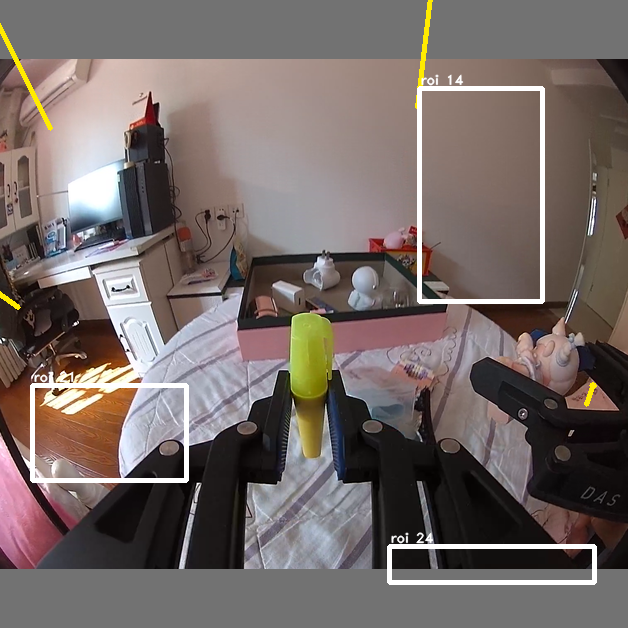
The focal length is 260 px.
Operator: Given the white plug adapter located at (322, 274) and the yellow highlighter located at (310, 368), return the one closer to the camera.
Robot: The yellow highlighter.
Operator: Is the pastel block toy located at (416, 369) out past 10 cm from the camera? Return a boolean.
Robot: True
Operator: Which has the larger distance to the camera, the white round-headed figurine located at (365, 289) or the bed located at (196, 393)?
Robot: The white round-headed figurine.
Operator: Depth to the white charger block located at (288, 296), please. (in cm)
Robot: Around 39.0 cm.
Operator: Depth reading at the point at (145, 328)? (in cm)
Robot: Around 102.8 cm.
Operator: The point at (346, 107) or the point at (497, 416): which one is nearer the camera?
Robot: The point at (497, 416).
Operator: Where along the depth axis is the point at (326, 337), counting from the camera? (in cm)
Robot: Around 10.4 cm.
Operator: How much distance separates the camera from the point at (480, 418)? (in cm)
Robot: Around 21.8 cm.
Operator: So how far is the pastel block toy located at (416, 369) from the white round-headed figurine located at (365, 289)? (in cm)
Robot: Around 16.0 cm.
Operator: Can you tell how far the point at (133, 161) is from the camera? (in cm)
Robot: Around 84.6 cm.
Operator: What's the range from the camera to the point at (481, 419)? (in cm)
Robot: Around 21.6 cm.
